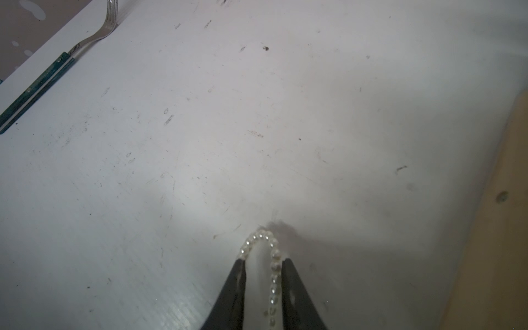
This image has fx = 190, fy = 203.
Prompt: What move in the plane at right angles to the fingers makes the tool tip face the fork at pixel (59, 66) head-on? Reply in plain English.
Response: Shift it 24.9 centimeters to the left and 8.5 centimeters up.

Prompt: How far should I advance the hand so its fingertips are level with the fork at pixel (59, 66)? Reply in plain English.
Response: That'd be 18.5 centimeters.

